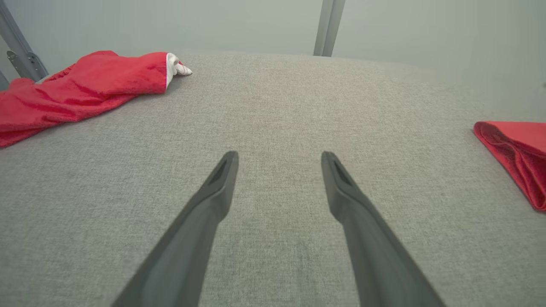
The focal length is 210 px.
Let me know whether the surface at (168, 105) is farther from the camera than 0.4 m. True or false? false
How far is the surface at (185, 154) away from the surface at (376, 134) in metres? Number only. 0.197
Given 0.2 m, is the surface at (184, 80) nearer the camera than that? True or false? false
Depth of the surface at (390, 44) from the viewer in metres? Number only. 0.701
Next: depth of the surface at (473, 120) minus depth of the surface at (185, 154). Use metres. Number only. 0.072
